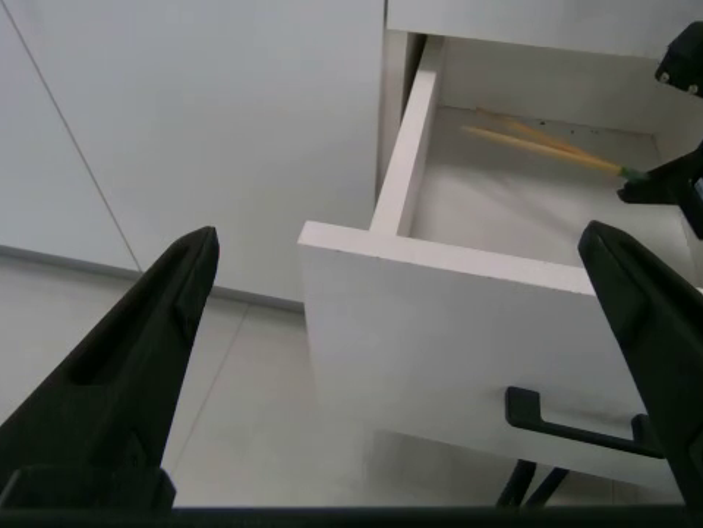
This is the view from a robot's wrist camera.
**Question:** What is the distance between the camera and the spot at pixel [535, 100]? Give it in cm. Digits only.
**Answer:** 60.3

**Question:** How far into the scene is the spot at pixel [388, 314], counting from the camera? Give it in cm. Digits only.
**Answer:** 27.8

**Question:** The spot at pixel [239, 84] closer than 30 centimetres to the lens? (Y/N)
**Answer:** N

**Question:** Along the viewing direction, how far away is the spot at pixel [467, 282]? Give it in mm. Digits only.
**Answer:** 242

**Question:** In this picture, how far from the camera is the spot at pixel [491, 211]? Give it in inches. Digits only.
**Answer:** 20.5

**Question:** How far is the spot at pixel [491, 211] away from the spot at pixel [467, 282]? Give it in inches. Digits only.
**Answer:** 11.9

